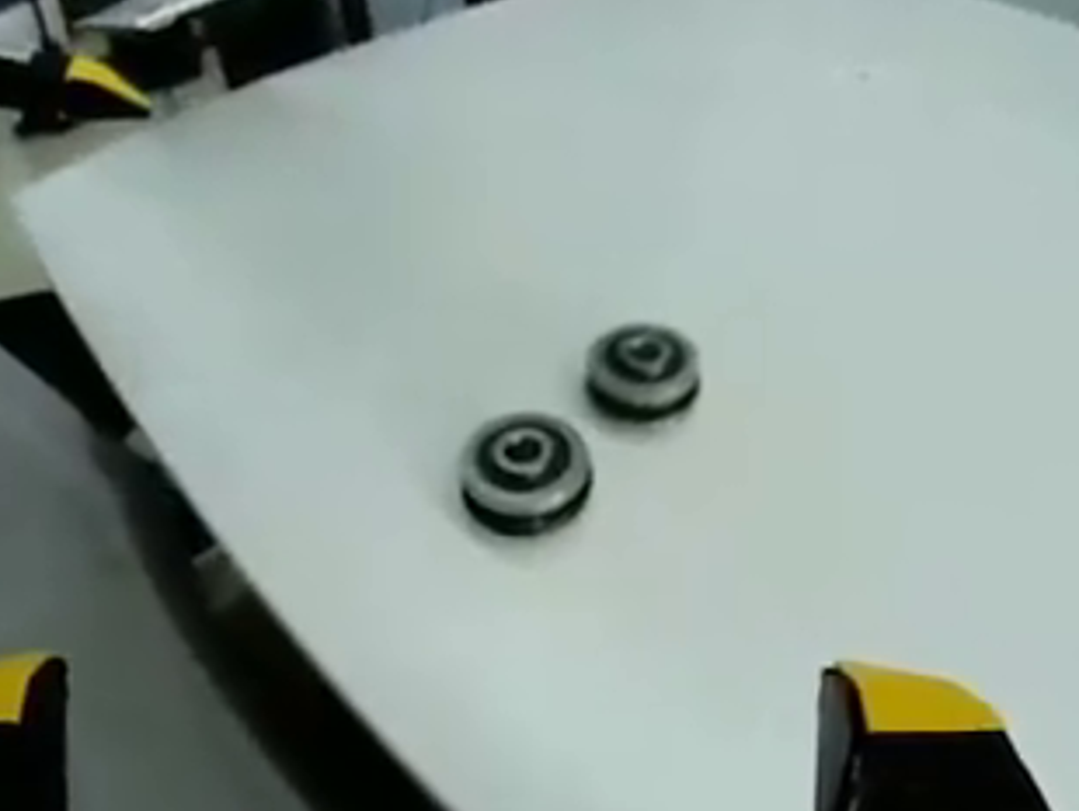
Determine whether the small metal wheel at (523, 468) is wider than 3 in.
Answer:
No
